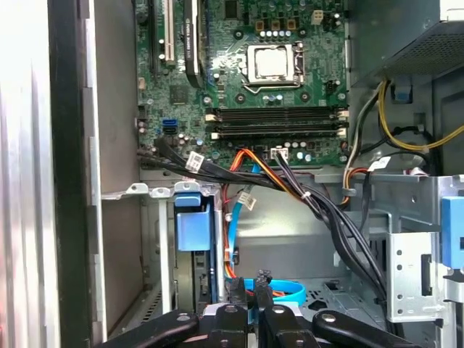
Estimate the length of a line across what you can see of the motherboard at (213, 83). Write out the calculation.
Physical span ≈ 24.3 cm
Edges: (138, 83), (346, 83)
Span in the image = 346 - 138 = 208 px
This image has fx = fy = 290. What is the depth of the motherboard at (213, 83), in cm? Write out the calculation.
Depth = focal length · physical span / span in the image = 290 · 24.3 / 208 = 33.9 cm
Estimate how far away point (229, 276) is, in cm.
25.7
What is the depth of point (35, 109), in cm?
35.2
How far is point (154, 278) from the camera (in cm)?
35.0
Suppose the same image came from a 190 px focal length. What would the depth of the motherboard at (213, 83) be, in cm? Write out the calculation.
Depth = focal length · physical span / span in the image = 190 · 24.3 / 208 = 22.2 cm
